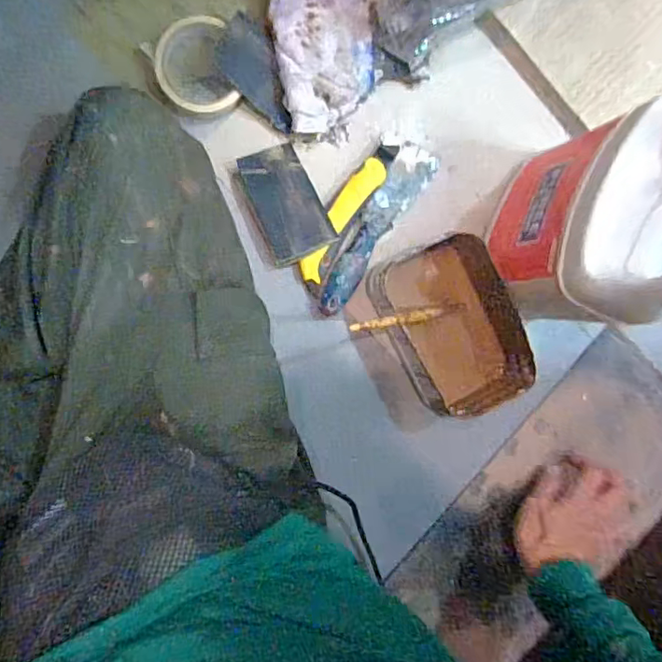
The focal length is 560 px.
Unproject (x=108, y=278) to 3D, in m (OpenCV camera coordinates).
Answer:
(-0.181, -0.042, 0.431)

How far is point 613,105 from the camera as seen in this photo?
67.3cm

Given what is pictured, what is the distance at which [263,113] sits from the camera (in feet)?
1.97

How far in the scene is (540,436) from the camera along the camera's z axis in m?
0.68

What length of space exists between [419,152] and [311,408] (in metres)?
0.31

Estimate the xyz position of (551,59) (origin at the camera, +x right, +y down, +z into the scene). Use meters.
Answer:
(0.235, -0.296, 0.646)

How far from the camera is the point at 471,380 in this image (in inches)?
25.43

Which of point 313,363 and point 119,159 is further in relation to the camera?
point 313,363

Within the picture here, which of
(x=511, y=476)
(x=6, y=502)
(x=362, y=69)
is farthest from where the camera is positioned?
(x=511, y=476)

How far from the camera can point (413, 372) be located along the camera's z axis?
2.129ft

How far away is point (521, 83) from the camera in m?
0.65

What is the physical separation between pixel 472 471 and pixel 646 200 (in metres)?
0.33

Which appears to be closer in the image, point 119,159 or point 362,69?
point 119,159

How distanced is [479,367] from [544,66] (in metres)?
0.34

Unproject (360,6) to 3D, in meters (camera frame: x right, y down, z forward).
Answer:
(0.029, -0.346, 0.601)

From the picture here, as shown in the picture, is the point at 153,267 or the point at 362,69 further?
the point at 362,69

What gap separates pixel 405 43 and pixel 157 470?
492 mm

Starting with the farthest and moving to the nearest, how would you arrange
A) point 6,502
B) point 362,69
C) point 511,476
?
point 511,476
point 362,69
point 6,502

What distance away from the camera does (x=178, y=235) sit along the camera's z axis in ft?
1.44

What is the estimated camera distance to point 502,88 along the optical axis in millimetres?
654

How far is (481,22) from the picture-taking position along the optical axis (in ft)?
2.06

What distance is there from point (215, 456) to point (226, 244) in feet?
0.57

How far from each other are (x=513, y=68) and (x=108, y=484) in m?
0.60
